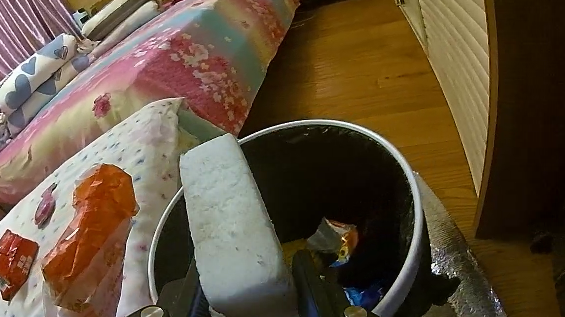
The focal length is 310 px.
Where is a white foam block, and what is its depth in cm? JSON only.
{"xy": [244, 274], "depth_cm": 8.8}
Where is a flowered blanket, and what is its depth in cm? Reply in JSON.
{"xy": [209, 50], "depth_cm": 89.1}
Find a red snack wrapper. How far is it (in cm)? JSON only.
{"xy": [15, 254], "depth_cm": 27.1}
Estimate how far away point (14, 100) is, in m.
1.403
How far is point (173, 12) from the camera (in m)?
1.343
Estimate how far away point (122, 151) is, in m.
0.350
